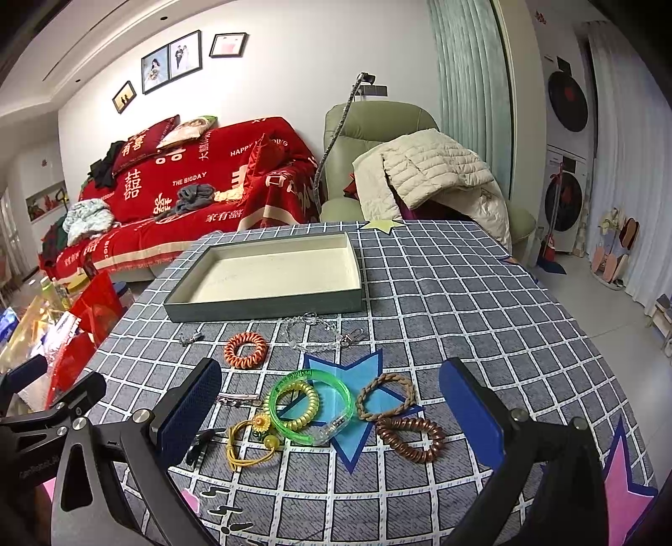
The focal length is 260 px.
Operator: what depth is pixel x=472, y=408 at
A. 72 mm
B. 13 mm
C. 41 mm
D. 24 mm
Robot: A. 72 mm
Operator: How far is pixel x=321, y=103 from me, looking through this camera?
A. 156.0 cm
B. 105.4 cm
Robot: A. 156.0 cm
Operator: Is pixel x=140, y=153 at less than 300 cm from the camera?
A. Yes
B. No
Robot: A. Yes
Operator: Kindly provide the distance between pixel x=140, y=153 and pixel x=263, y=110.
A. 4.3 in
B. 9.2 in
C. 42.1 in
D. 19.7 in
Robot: C. 42.1 in
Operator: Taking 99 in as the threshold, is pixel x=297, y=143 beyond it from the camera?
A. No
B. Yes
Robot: A. No
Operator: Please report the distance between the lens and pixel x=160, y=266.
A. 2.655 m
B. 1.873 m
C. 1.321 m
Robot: C. 1.321 m
